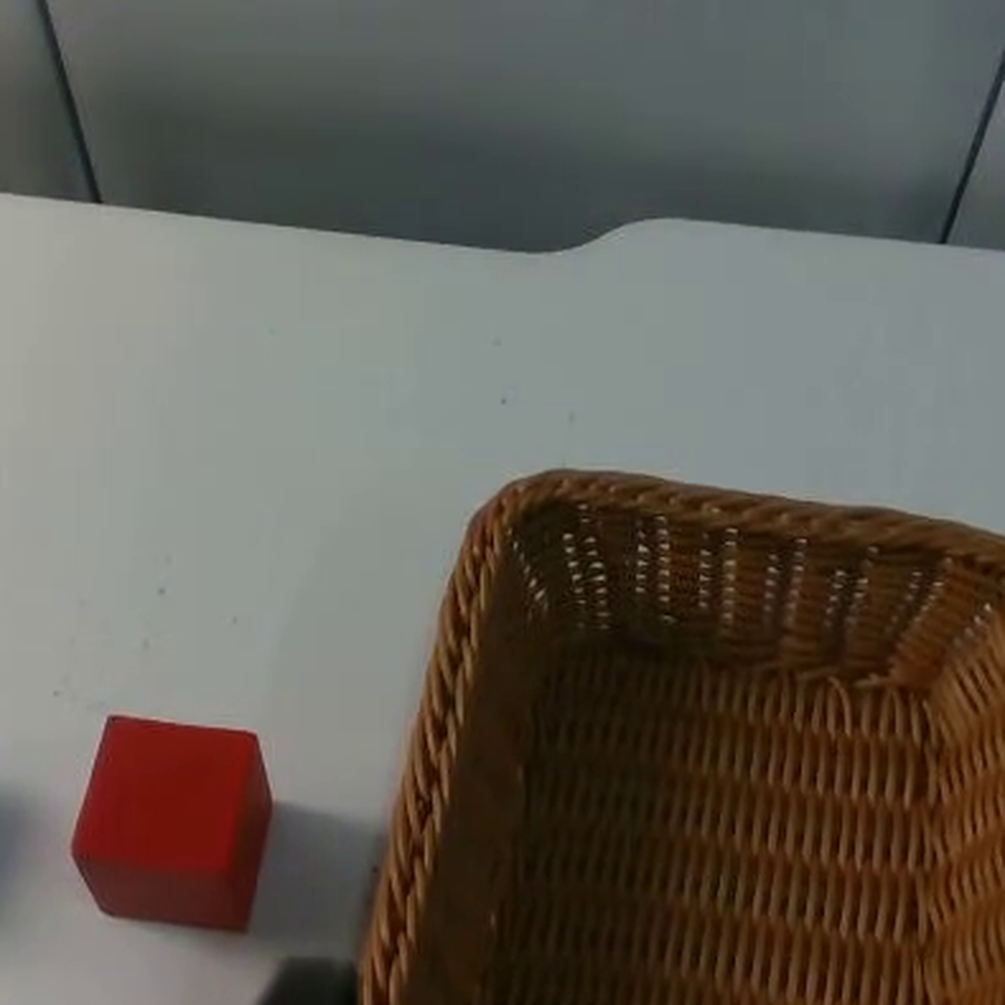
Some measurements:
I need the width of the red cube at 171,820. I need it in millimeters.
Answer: 62 mm
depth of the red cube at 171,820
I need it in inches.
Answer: 18.8 in
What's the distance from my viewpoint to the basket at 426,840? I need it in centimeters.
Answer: 45.7 cm
